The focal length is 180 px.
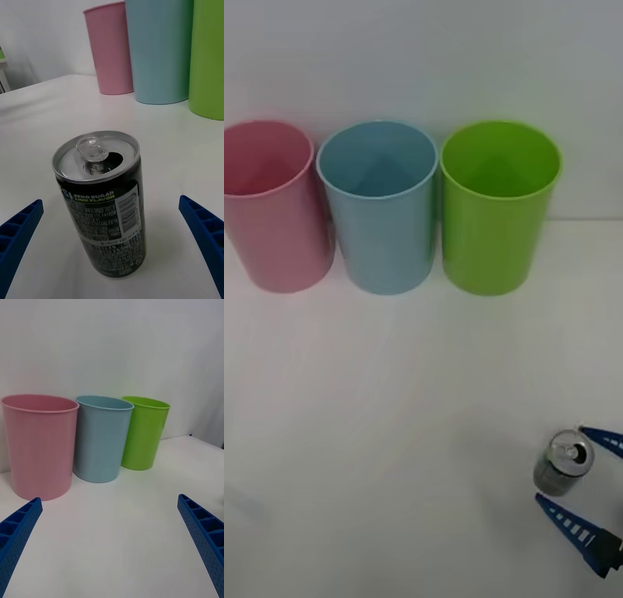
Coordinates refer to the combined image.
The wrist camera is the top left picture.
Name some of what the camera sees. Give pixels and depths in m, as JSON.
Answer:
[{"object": "lime green cup", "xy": [210, 56], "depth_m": 0.298}, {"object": "pink bin", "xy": [107, 49], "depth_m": 0.491}, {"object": "light blue bin", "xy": [161, 49], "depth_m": 0.374}, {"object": "small aluminum can", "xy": [100, 201], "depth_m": 0.095}]

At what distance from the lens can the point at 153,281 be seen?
13.7 cm

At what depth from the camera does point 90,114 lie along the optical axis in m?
0.457

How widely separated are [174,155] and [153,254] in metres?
0.149

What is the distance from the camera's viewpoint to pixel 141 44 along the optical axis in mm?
389

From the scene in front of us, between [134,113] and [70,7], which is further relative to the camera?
[70,7]

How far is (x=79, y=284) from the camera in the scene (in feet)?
0.467

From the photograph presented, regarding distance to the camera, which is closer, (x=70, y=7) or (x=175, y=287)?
(x=175, y=287)

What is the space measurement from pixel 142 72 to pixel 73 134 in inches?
8.45

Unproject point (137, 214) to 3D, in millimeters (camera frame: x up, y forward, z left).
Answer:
(-40, 114, -17)

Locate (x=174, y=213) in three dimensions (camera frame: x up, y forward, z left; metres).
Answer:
(-0.063, 0.184, -0.065)

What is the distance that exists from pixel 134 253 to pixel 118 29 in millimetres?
502

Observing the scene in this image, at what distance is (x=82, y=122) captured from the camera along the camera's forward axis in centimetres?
41.7

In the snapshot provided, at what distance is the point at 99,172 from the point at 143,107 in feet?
1.206

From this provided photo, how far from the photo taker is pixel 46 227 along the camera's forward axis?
0.628ft

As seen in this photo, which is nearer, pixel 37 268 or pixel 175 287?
pixel 175 287

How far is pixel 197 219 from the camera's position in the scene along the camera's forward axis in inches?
4.32

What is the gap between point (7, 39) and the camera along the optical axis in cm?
156.5
